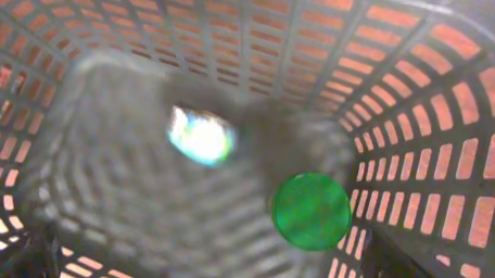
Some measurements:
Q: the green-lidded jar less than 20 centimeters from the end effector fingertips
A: No
